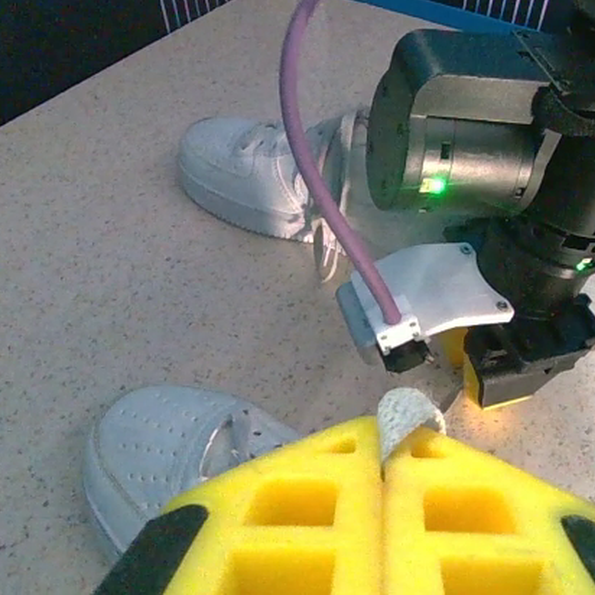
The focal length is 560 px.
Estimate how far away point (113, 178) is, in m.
0.492
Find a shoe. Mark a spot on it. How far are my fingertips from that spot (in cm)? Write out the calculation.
Where the fingertips would meet: at (384, 454), depth ~ 9.3 cm
Shoe: at (161, 459), depth ~ 26.6 cm
Ahead = object depth - fingertip depth = 26.6 - 9.3 = 17.3 cm
Right of the fingertips ~ -10.4 cm
Down from the fingertips ~ 6.7 cm
Straight-line distance = sqrt(ahead**2 + right**2 + down**2) = sqrt(17.3**2 + (-10.4)**2 + 6.7**2) = 21.3 cm
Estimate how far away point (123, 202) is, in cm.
47.1
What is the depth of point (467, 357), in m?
0.319
